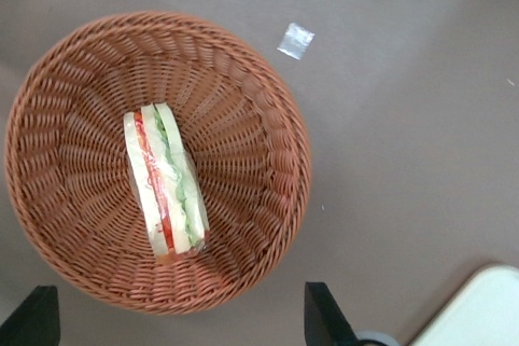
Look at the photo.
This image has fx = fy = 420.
1. State the distance between the gripper fingertips and the sandwich at 166,181. Use centimeters.
19.6 cm.
2. right of the claw: the small scrap at 296,42?
Yes.
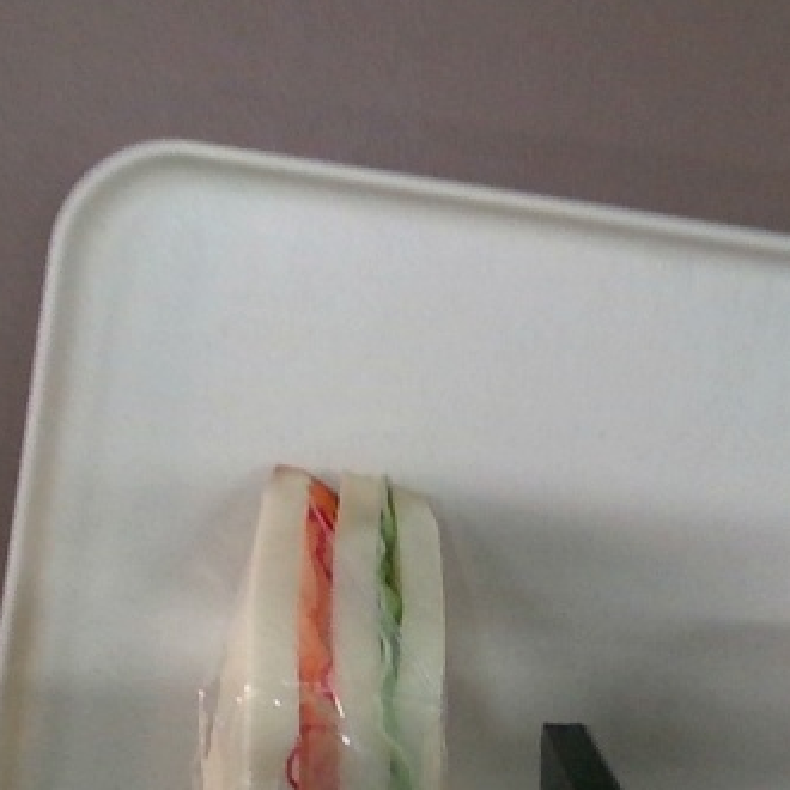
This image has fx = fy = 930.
3. State the distance between the gripper fingertips and the tray at 635,415. Use centimeters.
14.0 cm.
4. right of the claw: the sandwich at 329,750?
Yes.
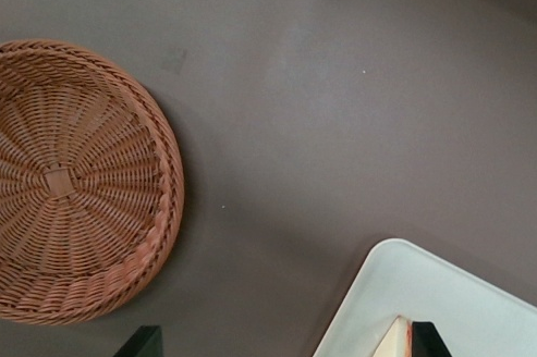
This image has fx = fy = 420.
5. State the distance between the gripper fingertips and the basket at 57,179. Use centimeters.
41.9 cm.
6. right of the claw: the tray at 477,310?
Yes.
